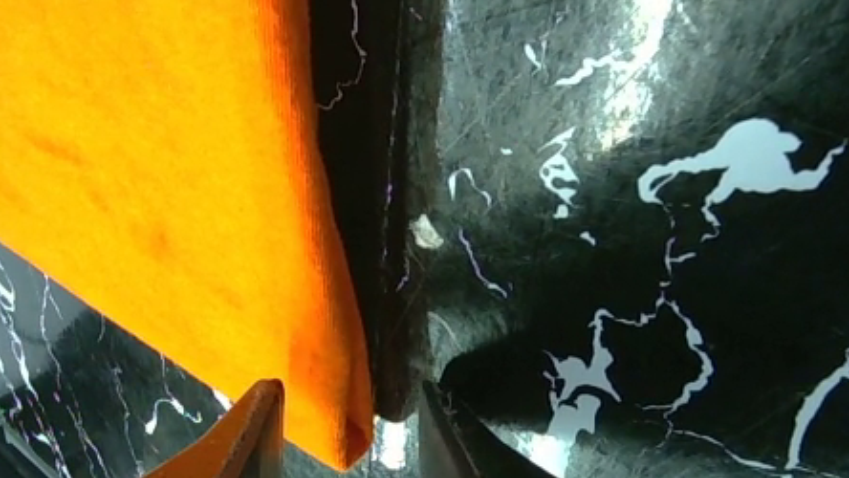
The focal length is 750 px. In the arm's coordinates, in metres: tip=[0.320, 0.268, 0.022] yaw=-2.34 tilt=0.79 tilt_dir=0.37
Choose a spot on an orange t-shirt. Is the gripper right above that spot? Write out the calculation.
Orange t-shirt: pixel (67, 8)
Spot straight below the gripper: (361, 387)
Gap right in the picture: about -0.087 m
Gap up in the picture: about 0.062 m
Picture right, in the arm's axes = (cos(yaw), sin(yaw)) = (cos(-2.34), sin(-2.34)) = (-0.696, -0.718)
Picture up, in the arm's axes = (-sin(yaw), cos(yaw)) = (0.718, -0.696)
Move = gap right * picture right + gap up * picture up = -0.087 * (-0.696, -0.718) + 0.062 * (0.718, -0.696) = (0.105, 0.019) m
Goal = tip + move = (0.320, 0.268) + (0.105, 0.019) = (0.425, 0.287) m
Distance to move = sqrt(0.105^2 + 0.019^2) = 0.107 m
Lined up (within 0.02 m)? 0.107 >= 0.02, so no
